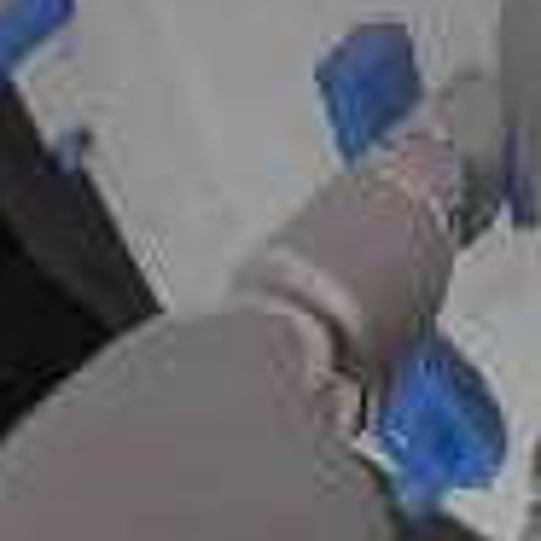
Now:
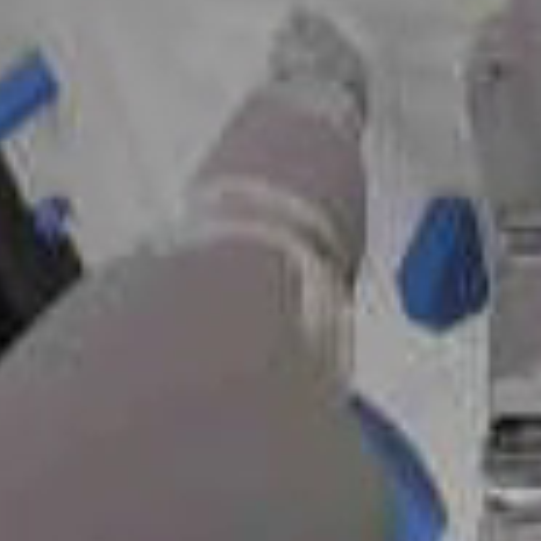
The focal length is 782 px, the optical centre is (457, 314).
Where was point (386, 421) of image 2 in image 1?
[443, 345]
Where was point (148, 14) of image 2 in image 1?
out of view
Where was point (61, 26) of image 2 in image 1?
out of view
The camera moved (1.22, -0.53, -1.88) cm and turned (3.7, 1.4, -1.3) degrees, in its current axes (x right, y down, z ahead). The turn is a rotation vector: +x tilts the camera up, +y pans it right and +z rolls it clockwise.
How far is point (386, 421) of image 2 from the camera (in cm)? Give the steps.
In image 1: (443, 345)
Lens distortion: too large to triangulate
Depth by eye ~ 24.7 cm
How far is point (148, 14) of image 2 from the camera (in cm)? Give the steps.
In image 1: out of view, so can't triangulate
Depth by eye ~ 20.0 cm
